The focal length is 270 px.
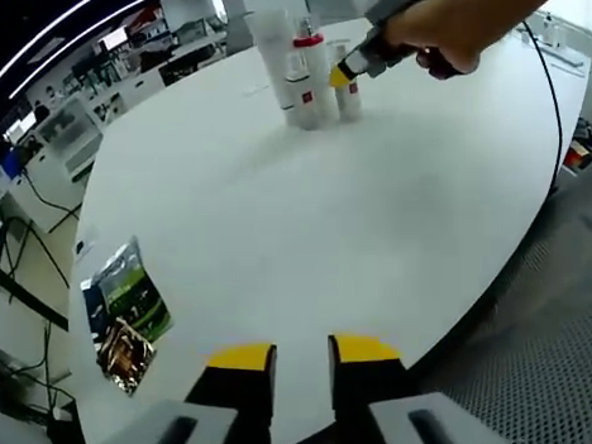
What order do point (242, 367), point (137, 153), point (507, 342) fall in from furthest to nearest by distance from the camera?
point (137, 153) > point (507, 342) > point (242, 367)

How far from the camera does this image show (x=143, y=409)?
0.167m

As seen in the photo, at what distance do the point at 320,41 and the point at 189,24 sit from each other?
4.080 m

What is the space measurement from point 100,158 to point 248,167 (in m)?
0.554

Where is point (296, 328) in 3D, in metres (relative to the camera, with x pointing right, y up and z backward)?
(0.000, -0.083, -0.197)

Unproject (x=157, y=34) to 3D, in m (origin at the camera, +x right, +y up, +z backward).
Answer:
(-2.639, 3.478, -3.586)

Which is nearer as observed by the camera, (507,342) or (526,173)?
(507,342)

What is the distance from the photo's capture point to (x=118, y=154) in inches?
21.57

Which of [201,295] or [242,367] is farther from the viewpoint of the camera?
[201,295]

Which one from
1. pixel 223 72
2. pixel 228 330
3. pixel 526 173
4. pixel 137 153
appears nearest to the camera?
pixel 228 330

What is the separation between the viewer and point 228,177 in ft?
1.135

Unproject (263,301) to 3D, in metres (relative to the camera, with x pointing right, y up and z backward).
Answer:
(-0.027, -0.067, -0.218)

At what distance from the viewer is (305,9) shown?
224.4cm

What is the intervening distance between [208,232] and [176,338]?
0.123 meters

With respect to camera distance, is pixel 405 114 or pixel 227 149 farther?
pixel 227 149

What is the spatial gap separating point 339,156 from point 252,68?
573mm

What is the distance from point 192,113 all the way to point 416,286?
0.594 metres

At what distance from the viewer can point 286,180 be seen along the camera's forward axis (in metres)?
0.312

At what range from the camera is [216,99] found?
1.908 feet

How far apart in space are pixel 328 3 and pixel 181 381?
3803mm

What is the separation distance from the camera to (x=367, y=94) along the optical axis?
421mm

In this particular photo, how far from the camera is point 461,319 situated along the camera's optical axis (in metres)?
0.165

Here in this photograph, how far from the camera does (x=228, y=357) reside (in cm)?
8.8
